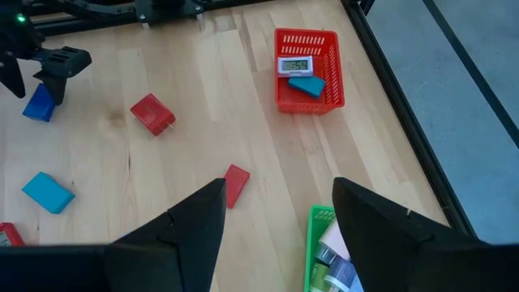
How far away is the green basket at pixel (332,251) from the hand's fingertips (m)? Digits only. 0.295
